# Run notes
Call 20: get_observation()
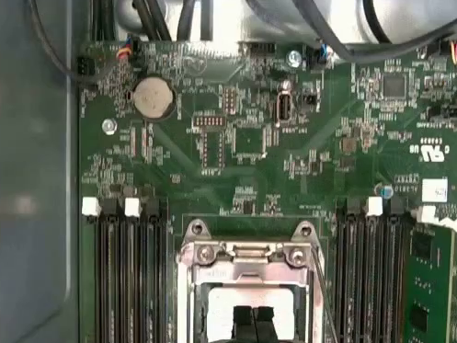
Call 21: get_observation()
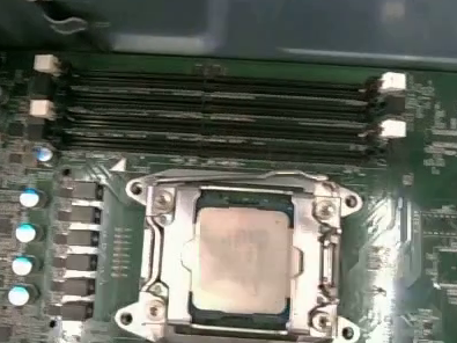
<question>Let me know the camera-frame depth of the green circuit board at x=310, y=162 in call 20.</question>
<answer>18.7 centimeters.</answer>
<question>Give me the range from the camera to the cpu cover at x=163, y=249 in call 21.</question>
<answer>19.2 centimeters.</answer>
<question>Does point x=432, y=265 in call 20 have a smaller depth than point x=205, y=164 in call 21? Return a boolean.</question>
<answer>True</answer>
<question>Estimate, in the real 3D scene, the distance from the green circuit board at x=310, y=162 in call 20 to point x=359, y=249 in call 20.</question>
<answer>5.1 centimeters.</answer>
